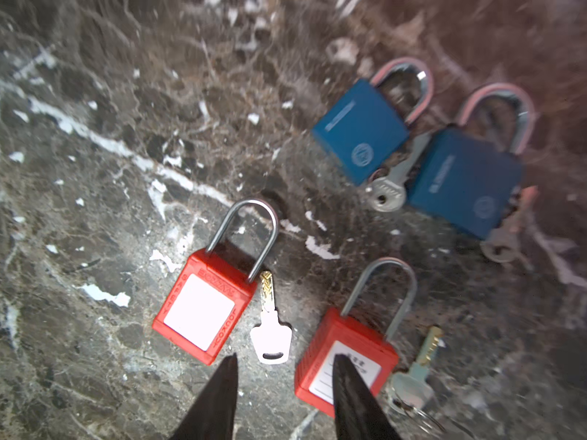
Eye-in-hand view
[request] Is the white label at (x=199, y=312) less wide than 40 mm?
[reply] yes
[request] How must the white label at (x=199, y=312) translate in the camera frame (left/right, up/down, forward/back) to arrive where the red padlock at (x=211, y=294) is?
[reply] 7 mm to the right, 9 mm up, 1 mm back
